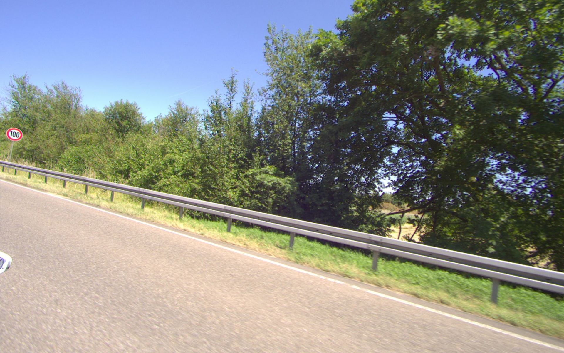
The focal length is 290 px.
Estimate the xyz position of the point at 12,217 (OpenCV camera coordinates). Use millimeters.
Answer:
(-6119, 716, 6547)

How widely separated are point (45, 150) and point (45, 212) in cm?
1926

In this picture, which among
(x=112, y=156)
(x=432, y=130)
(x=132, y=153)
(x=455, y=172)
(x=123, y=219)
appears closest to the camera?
(x=123, y=219)

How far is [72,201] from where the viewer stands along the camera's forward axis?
10095mm

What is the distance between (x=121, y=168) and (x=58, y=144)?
8267mm

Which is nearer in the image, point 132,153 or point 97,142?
point 132,153

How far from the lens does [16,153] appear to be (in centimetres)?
2425

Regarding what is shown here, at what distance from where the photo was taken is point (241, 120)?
41.6 ft

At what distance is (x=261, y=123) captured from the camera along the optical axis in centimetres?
1280

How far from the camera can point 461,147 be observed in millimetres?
9185

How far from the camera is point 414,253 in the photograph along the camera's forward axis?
18.1ft

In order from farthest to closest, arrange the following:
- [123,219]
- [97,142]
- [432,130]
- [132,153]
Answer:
[97,142] > [132,153] > [432,130] > [123,219]

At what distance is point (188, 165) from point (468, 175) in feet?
34.0

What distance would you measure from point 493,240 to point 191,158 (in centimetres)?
1115

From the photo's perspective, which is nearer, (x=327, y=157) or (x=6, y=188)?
(x=327, y=157)

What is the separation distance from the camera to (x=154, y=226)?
767 cm

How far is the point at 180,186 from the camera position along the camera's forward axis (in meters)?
12.1

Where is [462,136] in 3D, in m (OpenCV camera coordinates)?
(6.05, -1.54, 9.79)

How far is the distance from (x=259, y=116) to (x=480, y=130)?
7.67 metres

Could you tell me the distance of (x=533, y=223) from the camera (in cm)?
789

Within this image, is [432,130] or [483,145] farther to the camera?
[432,130]

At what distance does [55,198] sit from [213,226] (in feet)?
20.4

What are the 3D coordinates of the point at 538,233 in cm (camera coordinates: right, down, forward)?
(662, 122, 750)
